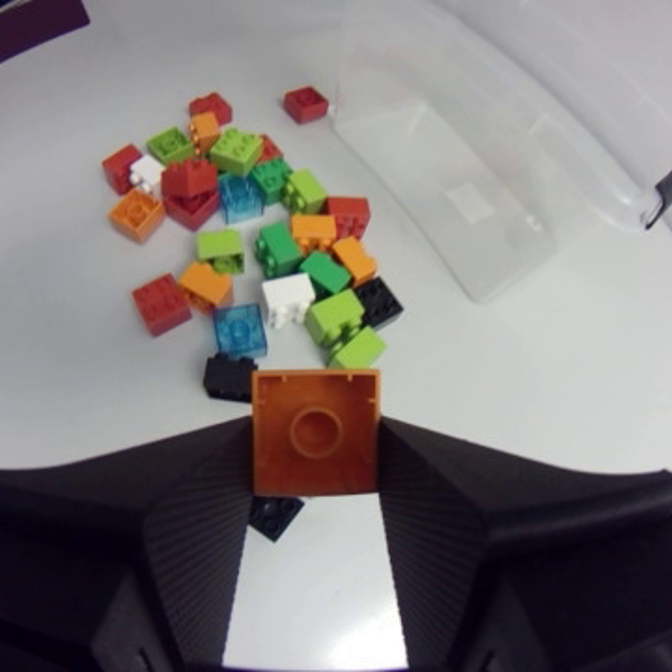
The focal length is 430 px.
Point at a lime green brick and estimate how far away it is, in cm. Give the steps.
Location: (333, 316)
Edge pixels: (311, 331), (361, 306)
Apparent size = √((361 − 311)² + (331 − 306)²) = 56 px
Real size ≈ 3.7 cm
Depth = focal length × real size ÷ apparent size = 430 × 3.7 ÷ 56 = 28.4 cm
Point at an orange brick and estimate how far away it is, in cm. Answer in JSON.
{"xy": [316, 411], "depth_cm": 10.0}
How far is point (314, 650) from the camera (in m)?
0.209
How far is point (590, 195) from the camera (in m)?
0.170
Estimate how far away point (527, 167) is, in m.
0.212
